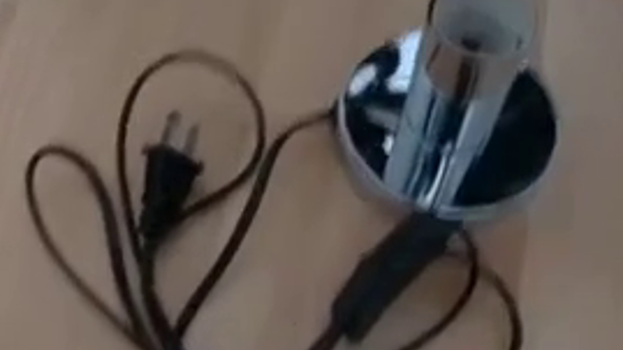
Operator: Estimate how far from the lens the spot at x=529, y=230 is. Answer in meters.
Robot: 0.331m.
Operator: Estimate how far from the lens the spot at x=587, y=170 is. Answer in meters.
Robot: 0.350m.
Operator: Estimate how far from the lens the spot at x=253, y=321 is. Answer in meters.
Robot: 0.307m.
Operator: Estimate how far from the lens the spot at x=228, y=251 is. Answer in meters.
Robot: 0.320m.
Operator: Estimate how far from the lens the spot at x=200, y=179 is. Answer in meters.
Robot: 0.339m.
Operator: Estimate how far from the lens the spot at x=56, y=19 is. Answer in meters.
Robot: 0.386m.
